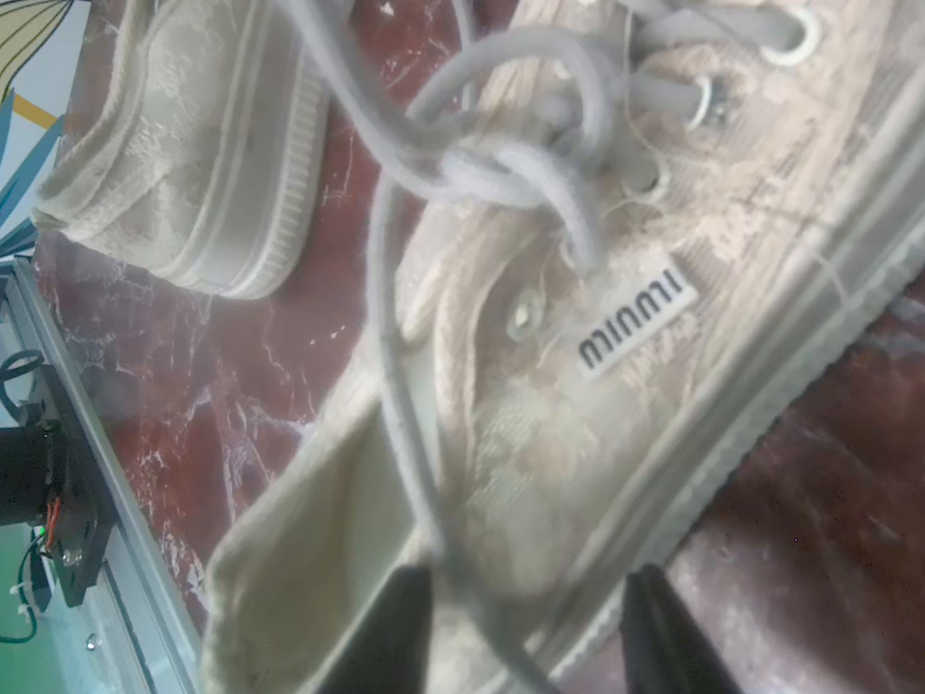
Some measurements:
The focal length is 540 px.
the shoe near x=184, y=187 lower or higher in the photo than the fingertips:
higher
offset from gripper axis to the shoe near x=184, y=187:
left: 0.132 meters, up: 0.025 meters
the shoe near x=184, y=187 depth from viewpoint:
0.210 meters
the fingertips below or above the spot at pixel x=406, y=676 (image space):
above
